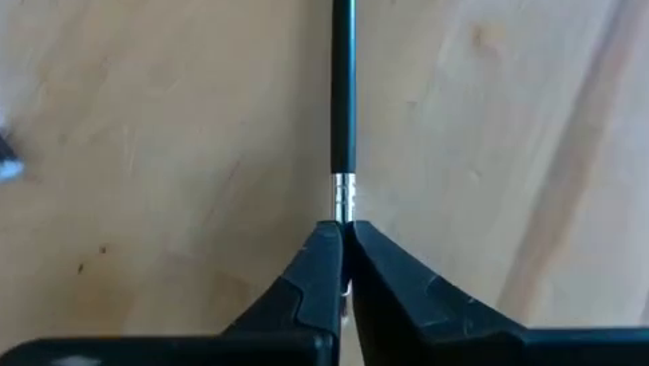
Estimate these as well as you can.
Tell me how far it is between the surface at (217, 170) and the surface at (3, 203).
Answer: 52mm
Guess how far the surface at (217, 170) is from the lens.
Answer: 112mm
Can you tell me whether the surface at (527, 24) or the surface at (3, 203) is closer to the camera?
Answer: the surface at (3, 203)
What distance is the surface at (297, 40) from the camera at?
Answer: 117mm
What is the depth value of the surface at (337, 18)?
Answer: 117mm
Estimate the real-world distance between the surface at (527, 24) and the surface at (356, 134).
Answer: 63mm
